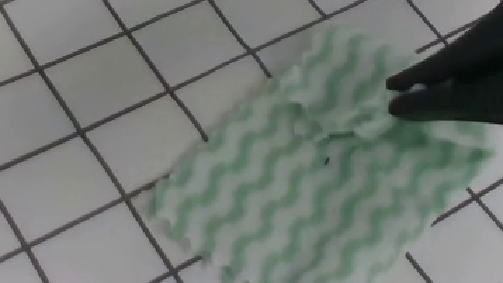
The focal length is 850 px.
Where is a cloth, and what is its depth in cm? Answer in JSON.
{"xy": [311, 189], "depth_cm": 38.5}
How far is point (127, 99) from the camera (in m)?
0.401
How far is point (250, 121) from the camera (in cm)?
40.2
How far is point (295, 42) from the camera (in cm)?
43.1
